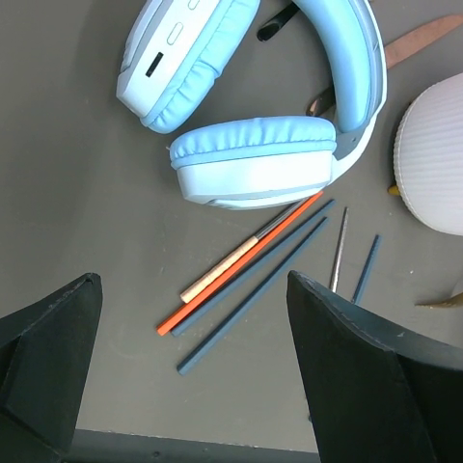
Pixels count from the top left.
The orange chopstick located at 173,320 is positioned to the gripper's left.
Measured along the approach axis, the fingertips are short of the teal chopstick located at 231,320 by 6.6 cm.
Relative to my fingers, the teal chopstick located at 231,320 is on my right.
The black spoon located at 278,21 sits 26.4 cm from the gripper's fingertips.
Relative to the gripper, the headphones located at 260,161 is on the right.
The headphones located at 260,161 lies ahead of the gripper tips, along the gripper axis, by 9.3 cm.
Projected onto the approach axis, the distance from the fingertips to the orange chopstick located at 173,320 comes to 5.7 cm.
